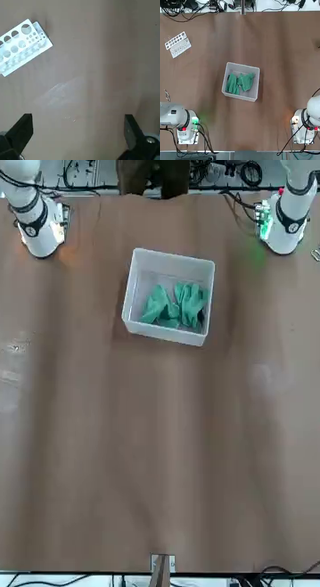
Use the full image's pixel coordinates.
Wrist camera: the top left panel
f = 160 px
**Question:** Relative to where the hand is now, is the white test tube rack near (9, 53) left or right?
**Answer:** Left.

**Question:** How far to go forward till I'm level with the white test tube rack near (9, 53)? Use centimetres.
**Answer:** About 31.7 centimetres.

